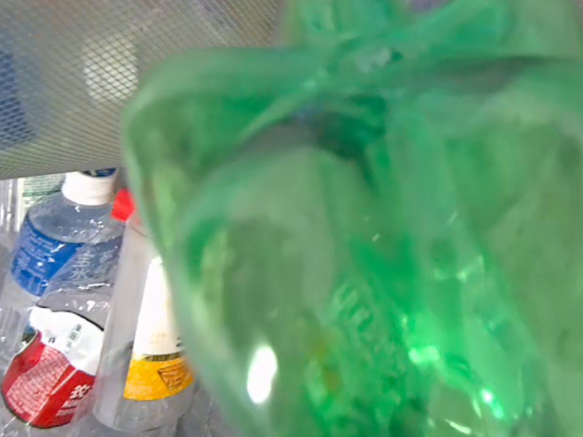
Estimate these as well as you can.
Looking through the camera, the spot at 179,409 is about 427 millimetres away.
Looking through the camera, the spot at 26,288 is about 479 millimetres away.
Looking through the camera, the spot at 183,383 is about 410 millimetres away.
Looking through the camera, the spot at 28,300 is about 483 millimetres away.
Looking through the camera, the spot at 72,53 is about 274 millimetres away.
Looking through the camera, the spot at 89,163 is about 355 millimetres away.
